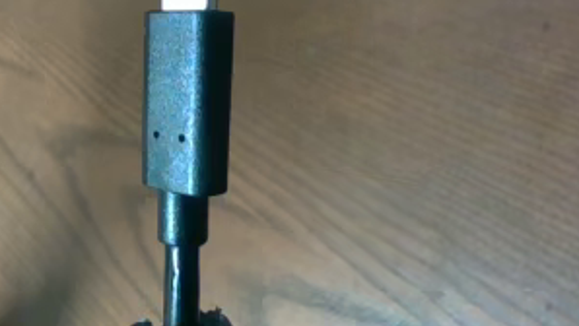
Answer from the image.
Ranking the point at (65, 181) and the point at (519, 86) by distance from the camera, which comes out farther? point at (65, 181)
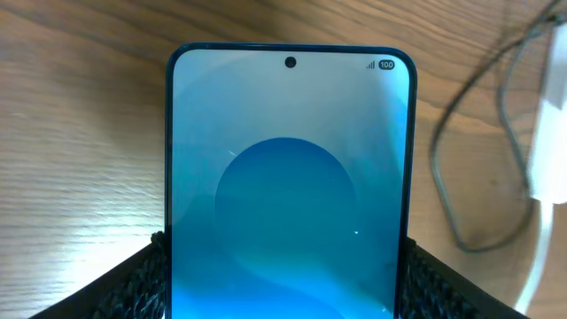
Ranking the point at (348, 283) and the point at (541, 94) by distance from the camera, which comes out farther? point at (541, 94)
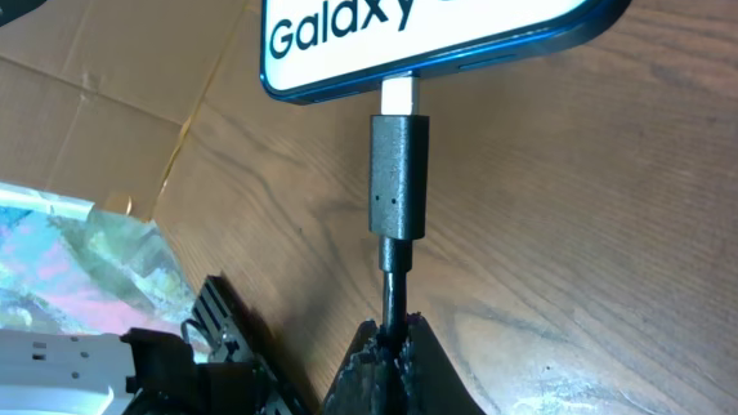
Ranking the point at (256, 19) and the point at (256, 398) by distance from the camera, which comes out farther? point at (256, 19)
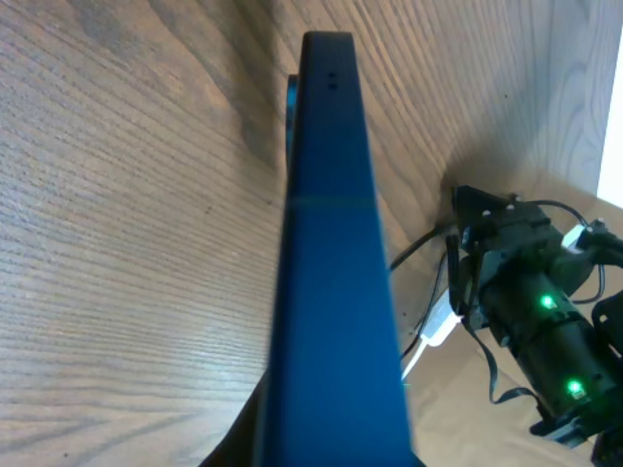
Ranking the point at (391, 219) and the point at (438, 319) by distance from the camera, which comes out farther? point at (438, 319)
